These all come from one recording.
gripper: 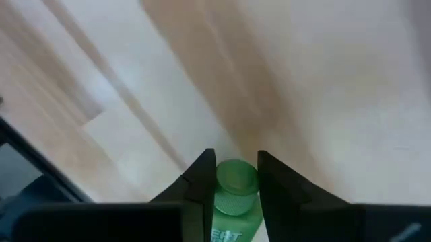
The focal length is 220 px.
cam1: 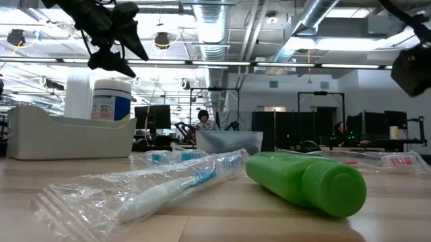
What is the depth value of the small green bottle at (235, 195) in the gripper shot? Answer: 3.5 in.
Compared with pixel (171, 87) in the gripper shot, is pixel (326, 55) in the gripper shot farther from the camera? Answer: Nope.
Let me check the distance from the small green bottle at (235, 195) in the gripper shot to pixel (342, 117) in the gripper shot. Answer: 2.4 in.
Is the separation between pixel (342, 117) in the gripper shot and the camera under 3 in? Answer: Nope.
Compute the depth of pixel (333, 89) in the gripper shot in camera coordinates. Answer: 3.8 in.
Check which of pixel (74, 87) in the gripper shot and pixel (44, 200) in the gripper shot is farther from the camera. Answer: Pixel (44, 200) in the gripper shot.
